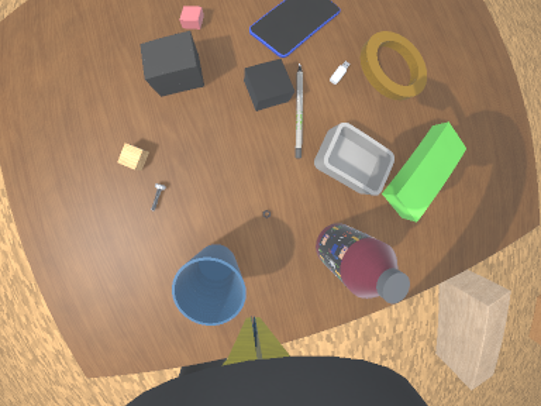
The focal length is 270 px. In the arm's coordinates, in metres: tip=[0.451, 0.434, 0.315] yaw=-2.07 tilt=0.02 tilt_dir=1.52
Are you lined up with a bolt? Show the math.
Bolt: at (157, 195)
Spot straight below the gripper: (243, 233)
Offset right in the picture ≈ -0.118 m
Offset up in the picture ≈ 0.053 m
Picture right, in the arm's axes = (cos(yaw), sin(yaw)) = (cos(-2.07), sin(-2.07)) = (-0.479, -0.878)
Picture up, in the arm's axes = (-sin(yaw), cos(yaw)) = (0.878, -0.479)
Move = offset right × picture right + offset up × picture up = -0.118 × (-0.479, -0.878) + 0.053 × (0.878, -0.479) = (0.103, 0.078) m
Goal = tip + move = (0.451, 0.434) + (0.103, 0.078) = (0.554, 0.512) m
Distance to move = √(0.103² + 0.078²) = 0.129 m
Lined up (within 0.02 m)? 0.129 ≥ 0.02, so no
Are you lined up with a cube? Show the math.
Cube: at (133, 157)
Spot straight below the gripper: (243, 233)
Offset right in the picture ≈ -0.144 m
Offset up in the picture ≈ 0.106 m
Picture right, in the arm's axes = (cos(yaw), sin(yaw)) = (cos(-2.07), sin(-2.07)) = (-0.479, -0.878)
Picture up, in the arm's axes = (-sin(yaw), cos(yaw)) = (0.878, -0.479)
Move = offset right × picture right + offset up × picture up = -0.144 × (-0.479, -0.878) + 0.106 × (0.878, -0.479) = (0.162, 0.076) m
Goal = tip + move = (0.451, 0.434) + (0.162, 0.076) = (0.613, 0.510) m
Distance to move = √(0.162² + 0.076²) = 0.179 m
Lined up (within 0.02 m)? 0.179 ≥ 0.02, so no
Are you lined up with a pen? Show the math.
Pen: at (299, 113)
Spot straight below the gripper: (243, 233)
Offset right in the picture ≈ 0.073 m
Offset up in the picture ≈ 0.165 m
Picture right, in the arm's axes = (cos(yaw), sin(yaw)) = (cos(-2.07), sin(-2.07)) = (-0.479, -0.878)
Picture up, in the arm's axes = (-sin(yaw), cos(yaw)) = (0.878, -0.479)
Move = offset right × picture right + offset up × picture up = 0.073 × (-0.479, -0.878) + 0.165 × (0.878, -0.479) = (0.110, -0.143) m
Goal = tip + move = (0.451, 0.434) + (0.110, -0.143) = (0.561, 0.291) m
Distance to move = √(0.110² + (-0.143)²) = 0.180 m
Lined up (within 0.02 m)? 0.180 ≥ 0.02, so no
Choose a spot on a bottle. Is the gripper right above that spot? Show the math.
Bottle: at (362, 262)
Spot straight below the gripper: (243, 233)
Offset right in the picture ≈ 0.114 m
Offset up in the picture ≈ -0.003 m
Picture right, in the arm's axes = (cos(yaw), sin(yaw)) = (cos(-2.07), sin(-2.07)) = (-0.479, -0.878)
Picture up, in the arm's axes = (-sin(yaw), cos(yaw)) = (0.878, -0.479)
Move = offset right × picture right + offset up × picture up = 0.114 × (-0.479, -0.878) + (-0.003) × (0.878, -0.479) = (-0.057, -0.099) m
Goal = tip + move = (0.451, 0.434) + (-0.057, -0.099) = (0.394, 0.335) m
Distance to move = √((-0.057)² + (-0.099)²) = 0.114 m
Lined up (within 0.02 m)? 0.114 ≥ 0.02, so no
